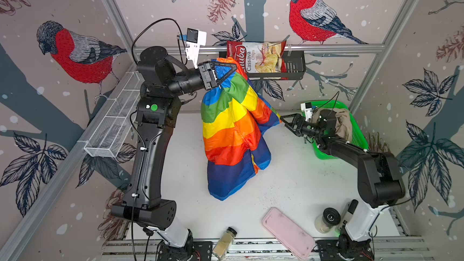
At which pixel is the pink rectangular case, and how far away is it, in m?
(291, 236), 0.756 m
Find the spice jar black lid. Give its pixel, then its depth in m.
(227, 238), 0.751 m
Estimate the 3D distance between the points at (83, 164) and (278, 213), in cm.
74.6
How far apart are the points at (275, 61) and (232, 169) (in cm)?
53.1
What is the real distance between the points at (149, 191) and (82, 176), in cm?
44.3
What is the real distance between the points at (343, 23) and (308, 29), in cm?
15.3
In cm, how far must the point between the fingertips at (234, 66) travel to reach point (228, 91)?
7.1
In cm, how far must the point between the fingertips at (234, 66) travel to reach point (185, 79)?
13.8
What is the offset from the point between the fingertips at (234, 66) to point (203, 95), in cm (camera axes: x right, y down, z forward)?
-11.1, 5.9, 11.6
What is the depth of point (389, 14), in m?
0.873
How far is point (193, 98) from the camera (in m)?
0.528
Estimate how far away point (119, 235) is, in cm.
83.4
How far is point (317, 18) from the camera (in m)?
0.898
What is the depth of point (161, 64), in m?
0.416
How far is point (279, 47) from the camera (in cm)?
88.7
